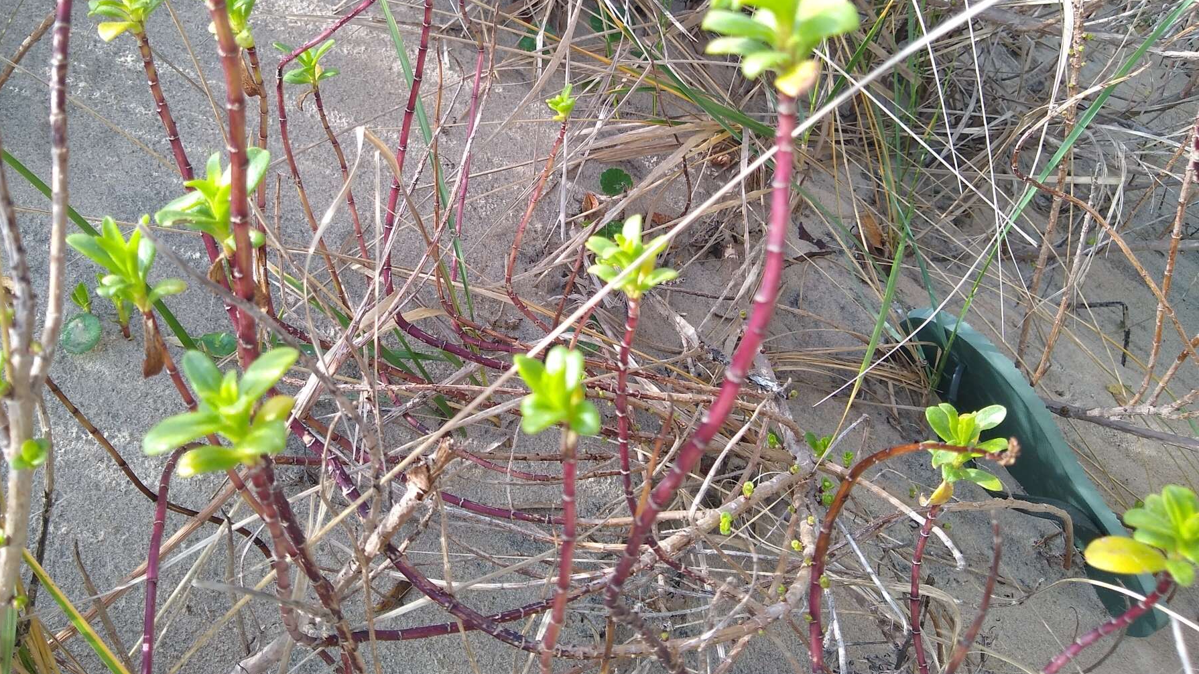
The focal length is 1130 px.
Comparing how far the surface at (1186,290) and the green plastic object are from the camera, the nearer is the green plastic object.
The image puts the surface at (598,480) at a depth of 56.5 cm.
The estimated distance from the green plastic object at (1033,435) to the surface at (533,265) is 29.2 cm.
The Euclidean distance from the surface at (598,480) to the surface at (998,309) measures 33.3 cm.
The depth of the surface at (533,265) is 68.3 cm.
The z-distance from the camera to the surface at (998,309) is 73.7 cm.
